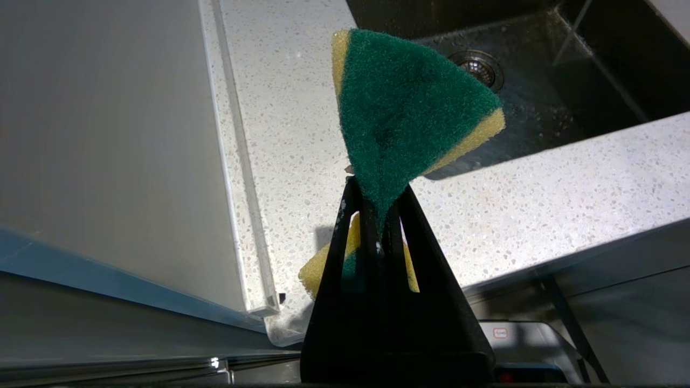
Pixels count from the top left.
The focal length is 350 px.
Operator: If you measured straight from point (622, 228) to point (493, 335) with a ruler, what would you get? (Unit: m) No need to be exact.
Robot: 0.70 metres.
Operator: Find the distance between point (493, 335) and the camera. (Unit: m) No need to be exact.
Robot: 0.90 metres.
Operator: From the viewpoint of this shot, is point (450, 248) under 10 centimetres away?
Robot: Nope.
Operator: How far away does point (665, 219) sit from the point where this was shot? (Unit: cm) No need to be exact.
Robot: 31 centimetres.
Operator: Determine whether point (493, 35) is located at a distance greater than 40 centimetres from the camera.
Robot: Yep.
